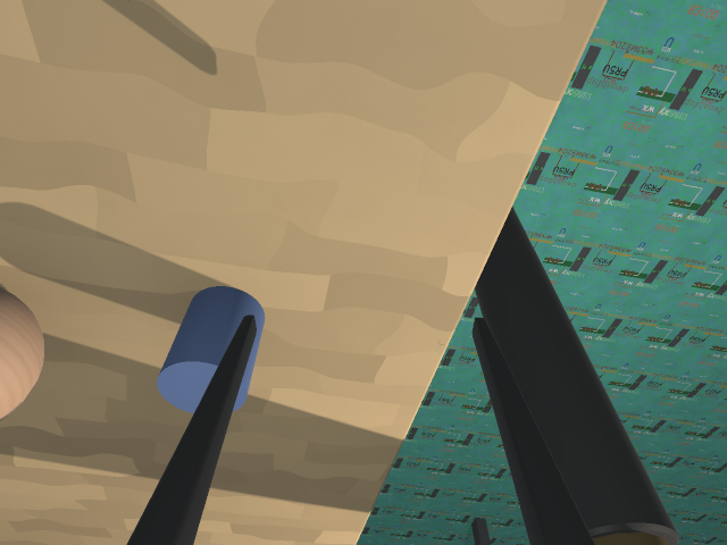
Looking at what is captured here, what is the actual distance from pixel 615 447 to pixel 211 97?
38.1 centimetres

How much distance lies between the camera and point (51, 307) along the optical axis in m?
0.209

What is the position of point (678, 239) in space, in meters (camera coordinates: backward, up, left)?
(-1.299, 0.096, -0.902)

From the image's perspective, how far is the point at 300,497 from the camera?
32.7 cm

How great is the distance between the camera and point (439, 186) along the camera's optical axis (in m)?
0.171

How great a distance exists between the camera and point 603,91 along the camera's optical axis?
1.041 m

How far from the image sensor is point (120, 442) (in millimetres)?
280

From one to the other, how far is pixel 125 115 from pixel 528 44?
0.438ft

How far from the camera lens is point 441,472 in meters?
2.130

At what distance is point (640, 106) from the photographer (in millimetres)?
1062

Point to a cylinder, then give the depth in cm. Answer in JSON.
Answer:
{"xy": [207, 345], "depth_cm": 17.4}

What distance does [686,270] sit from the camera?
1372 mm

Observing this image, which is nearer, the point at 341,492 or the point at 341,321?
the point at 341,321

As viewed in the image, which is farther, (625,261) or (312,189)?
(625,261)

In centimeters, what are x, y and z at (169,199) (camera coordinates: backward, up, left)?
(-17.4, 2.8, 7.4)

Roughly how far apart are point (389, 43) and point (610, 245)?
4.494 ft

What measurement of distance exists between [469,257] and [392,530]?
9.036ft

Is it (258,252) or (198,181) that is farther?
(258,252)
